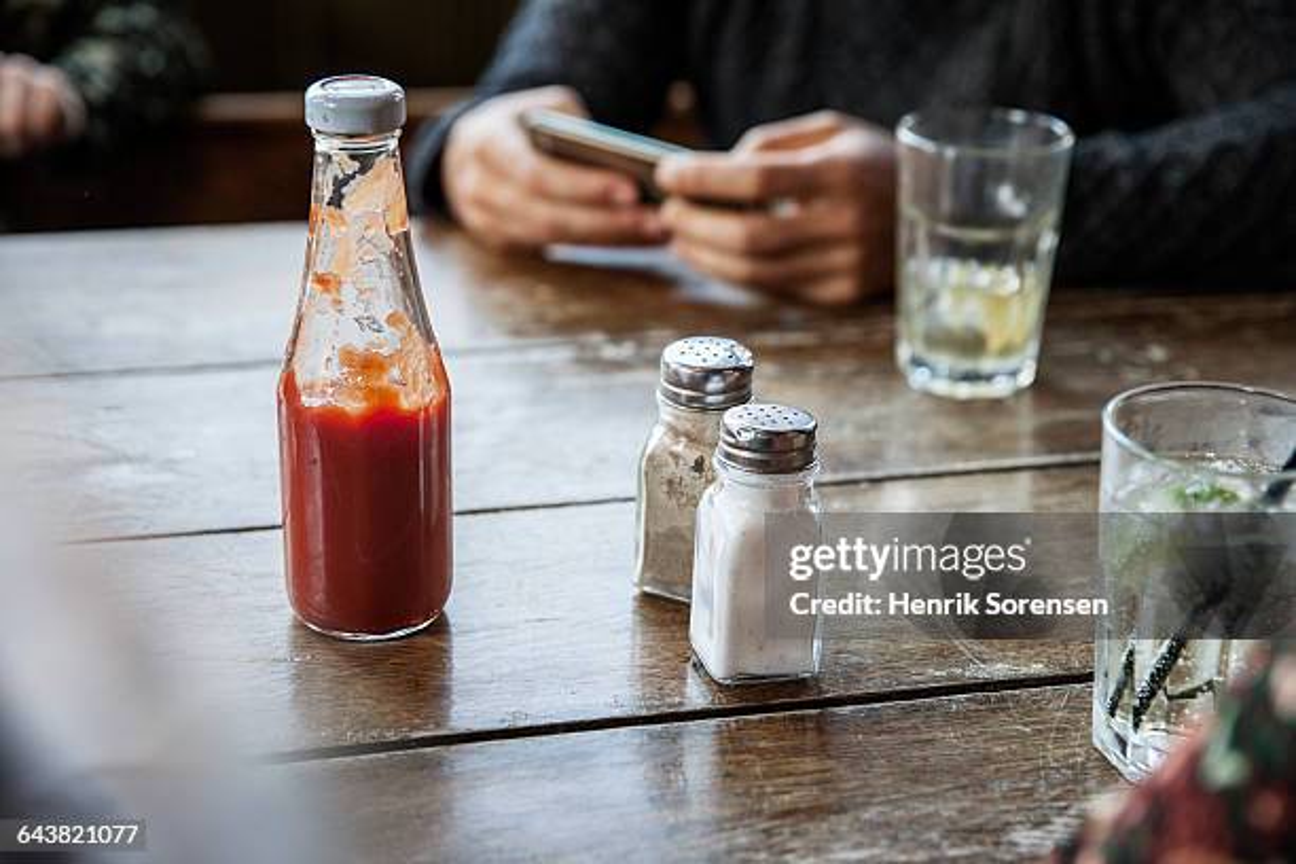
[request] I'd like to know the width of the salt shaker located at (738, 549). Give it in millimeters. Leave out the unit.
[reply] 41
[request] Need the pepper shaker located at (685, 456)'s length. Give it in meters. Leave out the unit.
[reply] 0.097
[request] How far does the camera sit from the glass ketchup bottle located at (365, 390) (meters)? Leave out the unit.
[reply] 0.975
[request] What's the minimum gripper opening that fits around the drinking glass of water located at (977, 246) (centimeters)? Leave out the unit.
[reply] 7.2
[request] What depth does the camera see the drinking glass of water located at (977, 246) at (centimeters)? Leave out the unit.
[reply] 129.9
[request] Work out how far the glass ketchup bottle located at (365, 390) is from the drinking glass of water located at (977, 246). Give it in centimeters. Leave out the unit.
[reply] 41.7
